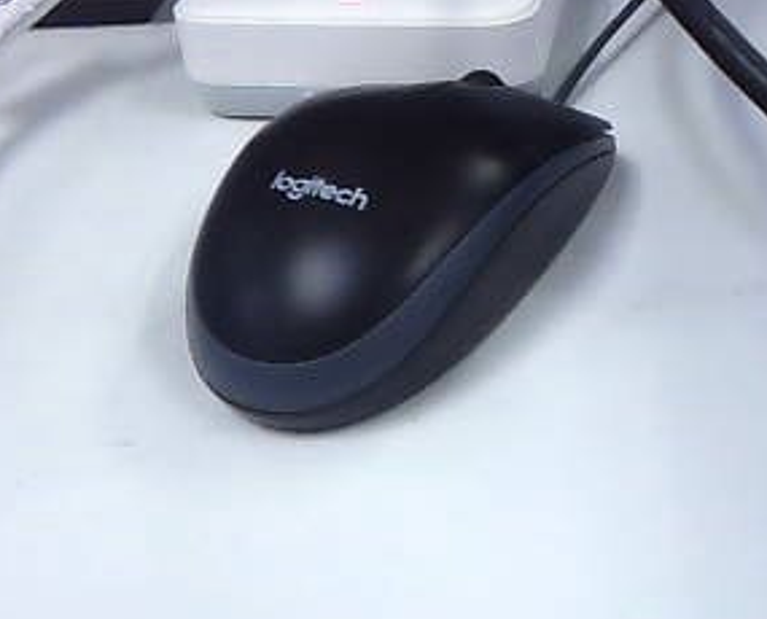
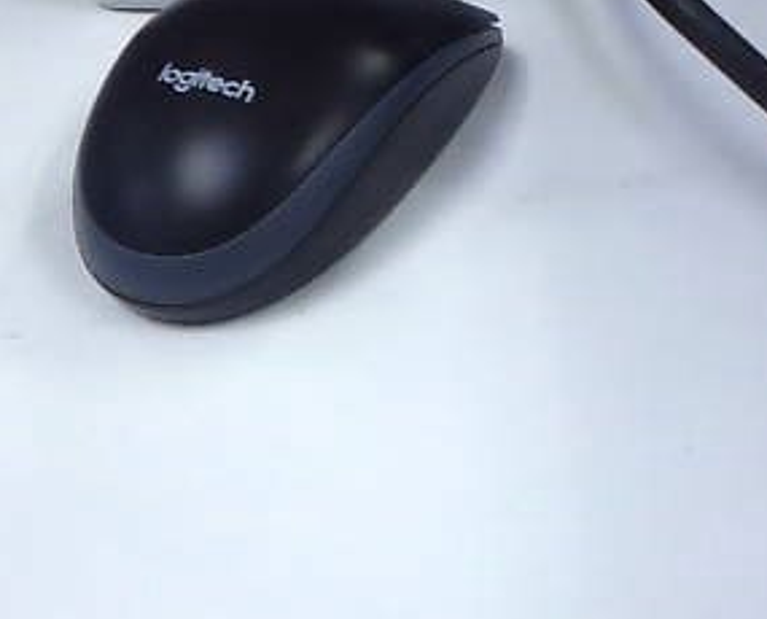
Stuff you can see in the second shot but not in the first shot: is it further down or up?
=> down
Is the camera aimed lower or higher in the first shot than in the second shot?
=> higher
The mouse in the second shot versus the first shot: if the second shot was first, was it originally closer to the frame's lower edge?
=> no
